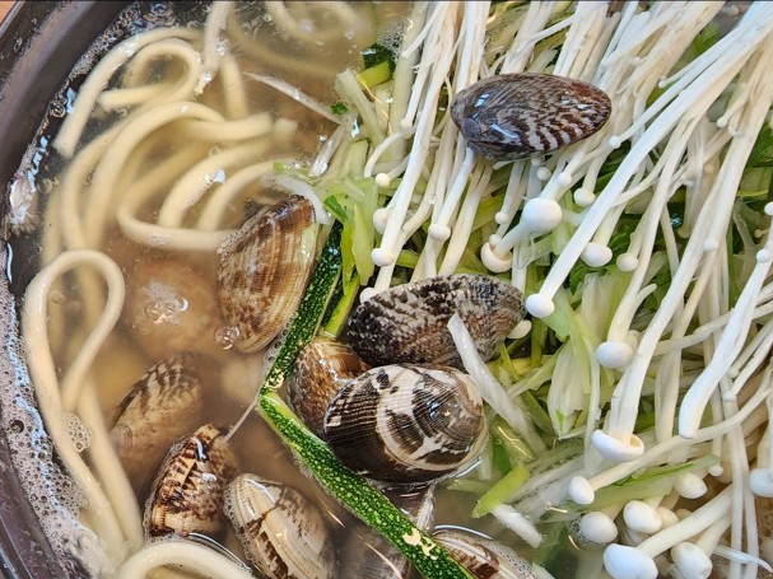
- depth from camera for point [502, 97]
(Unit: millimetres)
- 190 mm
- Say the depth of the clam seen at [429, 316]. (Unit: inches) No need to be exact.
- 7 in
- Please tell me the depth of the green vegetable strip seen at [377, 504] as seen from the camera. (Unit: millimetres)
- 183 mm
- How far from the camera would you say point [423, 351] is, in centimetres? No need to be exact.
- 19 cm
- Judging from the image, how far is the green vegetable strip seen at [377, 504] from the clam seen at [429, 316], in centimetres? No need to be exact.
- 4 cm
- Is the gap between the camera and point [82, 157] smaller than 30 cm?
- Yes
